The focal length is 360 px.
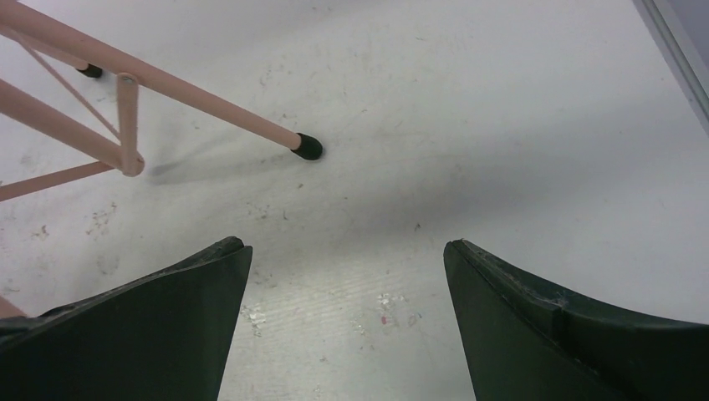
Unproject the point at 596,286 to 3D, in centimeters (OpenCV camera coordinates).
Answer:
(16.8, 6.0, 24.7)

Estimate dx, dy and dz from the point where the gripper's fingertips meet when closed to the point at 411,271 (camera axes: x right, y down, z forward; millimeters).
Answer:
(48, 36, 126)

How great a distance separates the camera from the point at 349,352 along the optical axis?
266 mm

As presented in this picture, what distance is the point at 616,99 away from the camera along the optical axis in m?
0.284

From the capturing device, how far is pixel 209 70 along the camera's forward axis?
0.379 meters

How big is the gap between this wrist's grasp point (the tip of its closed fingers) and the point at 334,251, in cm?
14.5

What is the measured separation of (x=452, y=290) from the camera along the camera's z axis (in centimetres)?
14.1

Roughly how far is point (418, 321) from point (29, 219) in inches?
15.65

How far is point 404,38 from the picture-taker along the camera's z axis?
342mm

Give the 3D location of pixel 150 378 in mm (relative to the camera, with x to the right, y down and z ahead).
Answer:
(-44, 39, 79)

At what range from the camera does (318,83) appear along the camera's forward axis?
34.6 centimetres

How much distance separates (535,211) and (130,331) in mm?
270

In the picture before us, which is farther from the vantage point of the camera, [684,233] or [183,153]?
[183,153]

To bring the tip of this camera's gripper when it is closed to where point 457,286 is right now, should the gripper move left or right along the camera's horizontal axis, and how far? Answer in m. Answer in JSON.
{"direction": "right", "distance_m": 0.042}

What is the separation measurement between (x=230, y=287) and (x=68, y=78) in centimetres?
44.6

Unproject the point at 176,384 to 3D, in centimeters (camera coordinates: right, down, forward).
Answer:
(-4.4, 4.6, 9.0)

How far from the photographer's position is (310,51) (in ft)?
1.180

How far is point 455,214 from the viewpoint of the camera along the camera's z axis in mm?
282

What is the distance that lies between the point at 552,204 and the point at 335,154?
0.176 meters

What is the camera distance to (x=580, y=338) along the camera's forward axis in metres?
0.062

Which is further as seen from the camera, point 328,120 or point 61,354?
point 328,120

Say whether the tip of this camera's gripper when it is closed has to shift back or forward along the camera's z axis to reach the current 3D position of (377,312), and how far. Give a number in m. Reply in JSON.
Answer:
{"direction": "forward", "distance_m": 0.122}

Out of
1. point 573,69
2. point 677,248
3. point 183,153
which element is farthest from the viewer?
point 183,153

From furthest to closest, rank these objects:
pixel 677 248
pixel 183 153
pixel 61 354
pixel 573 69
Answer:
1. pixel 183 153
2. pixel 573 69
3. pixel 677 248
4. pixel 61 354

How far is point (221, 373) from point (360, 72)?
28.7 cm

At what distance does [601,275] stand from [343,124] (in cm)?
23.1

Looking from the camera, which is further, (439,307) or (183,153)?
(183,153)
